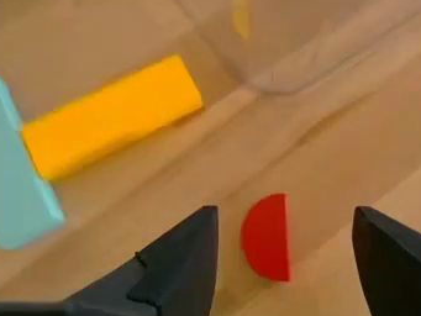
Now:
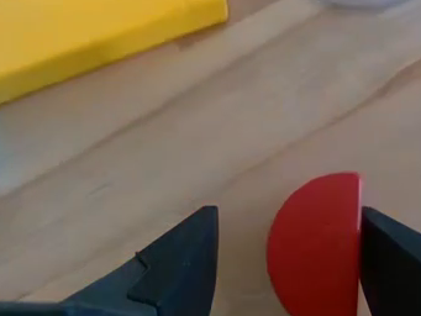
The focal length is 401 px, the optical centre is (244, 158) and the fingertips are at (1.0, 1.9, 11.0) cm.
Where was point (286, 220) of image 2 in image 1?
[246, 227]
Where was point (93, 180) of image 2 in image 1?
[129, 216]
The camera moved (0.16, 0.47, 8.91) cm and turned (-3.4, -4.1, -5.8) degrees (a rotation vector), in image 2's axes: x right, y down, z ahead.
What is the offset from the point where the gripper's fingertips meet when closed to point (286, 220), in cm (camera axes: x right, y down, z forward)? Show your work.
In image 1: (246, 227)
Lens distortion: small
With the camera's turn undone = (246, 227) rotated by (3.4, 4.1, 5.8) degrees = (269, 204)
Disparity in x = 269 − 286 = -17 px
Pixels from centre = 269 − 244 = 25 px
Depth = (focal length × move right − pixels from centre × move ahead) / disparity = (401 × 0.16 − 25 × 8.91) / (-17) = (64.16 − 222.75) / (-17) = -158.59 / (-17) = 9.3 cm
Right of the camera = (x − centre x) × depth / focal length = (286 − 244) × 9.3 / 401 = 1.0 cm
Down from the camera = (y − centre y) × depth / focal length = (220 − 158) × 9.3 / 401 = 1.4 cm
Offset = (right, down, depth) − fingertips = (1.0, 1.4, 9.3) − (1.0, 1.9, 11.0) = (0.0, -0.5, -1.7) cm
Between the fingers? yes
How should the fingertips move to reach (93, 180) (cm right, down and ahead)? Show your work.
In image 1: (129, 216)
Lens distortion: small
With the camera's turn undone = (129, 216) rotated by (3.4, 4.1, 5.8) degrees = (156, 181)
Disparity in x = 156 − 93 = 63 px
Pixels from centre = 156 − 244 = -88 px
Depth = (focal length × move right − pixels from centre × move ahead) / disparity = (401 × 0.16 − (-88) × 8.91) / 63 = (64.16 − (-784.08)) / 63 = 848.24 / 63 = 13.5 cm
Right of the camera = (x − centre x) × depth / focal length = (93 − 244) × 13.5 / 401 = -5.1 cm
Down from the camera = (y − centre y) × depth / focal length = (180 − 158) × 13.5 / 401 = 0.7 cm
Offset = (right, down, depth) − fingertips = (-5.1, 0.7, 13.5) − (1.0, 1.9, 11.0) = (-6.1, -1.2, 2.5) cm
Between the fingers? no
